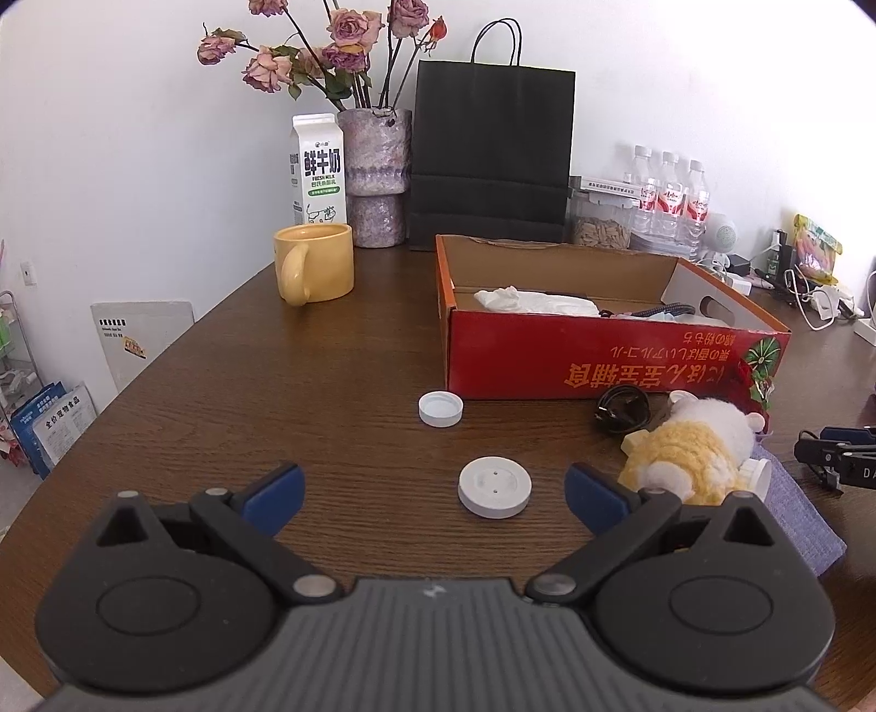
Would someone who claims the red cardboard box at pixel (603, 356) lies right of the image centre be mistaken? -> no
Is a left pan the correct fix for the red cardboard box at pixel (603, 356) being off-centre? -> no
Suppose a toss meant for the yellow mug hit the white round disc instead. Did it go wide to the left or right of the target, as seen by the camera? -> right
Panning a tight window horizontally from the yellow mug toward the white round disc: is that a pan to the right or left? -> right
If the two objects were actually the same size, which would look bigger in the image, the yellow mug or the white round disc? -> the white round disc
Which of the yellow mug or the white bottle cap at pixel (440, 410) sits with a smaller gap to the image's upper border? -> the yellow mug
